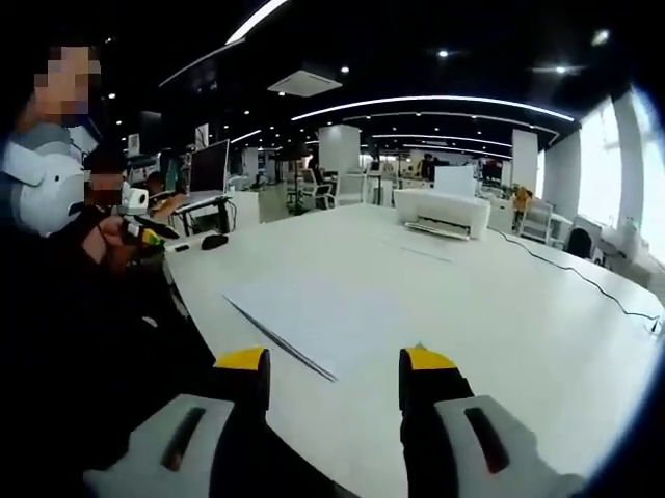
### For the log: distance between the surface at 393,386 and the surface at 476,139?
Just about 6658 millimeters.

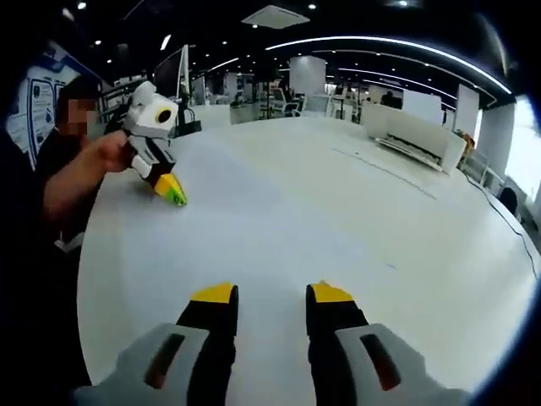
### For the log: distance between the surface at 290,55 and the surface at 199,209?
Just about 6509 millimeters.

